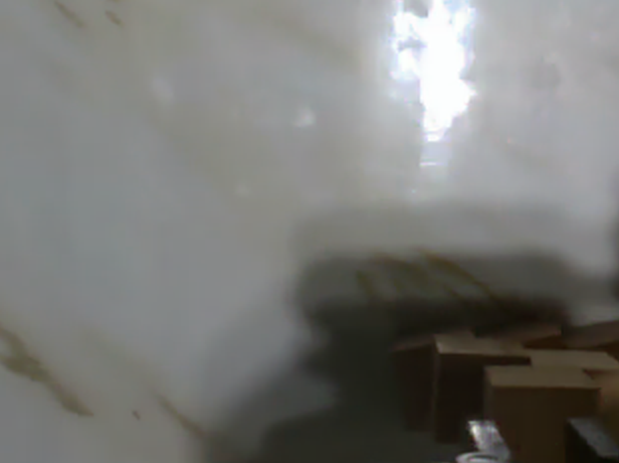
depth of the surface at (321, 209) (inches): 13.3
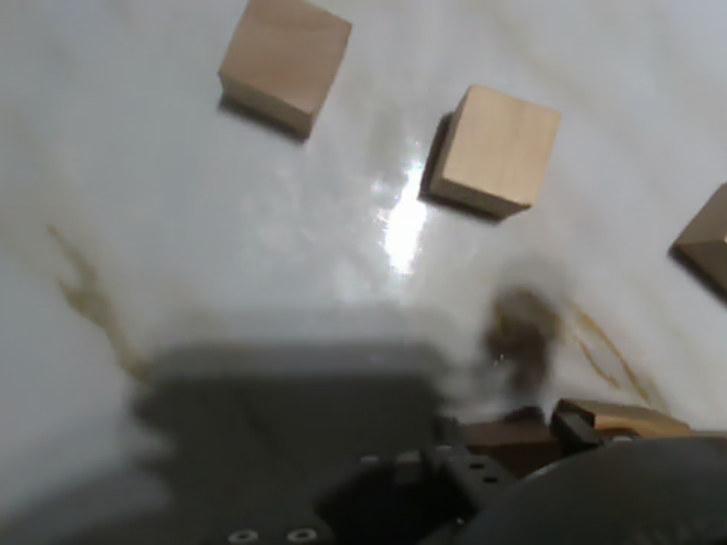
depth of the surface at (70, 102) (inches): 8.7
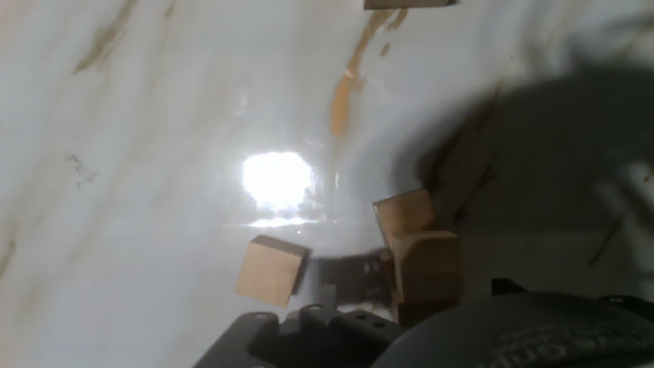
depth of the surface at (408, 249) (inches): 8.7
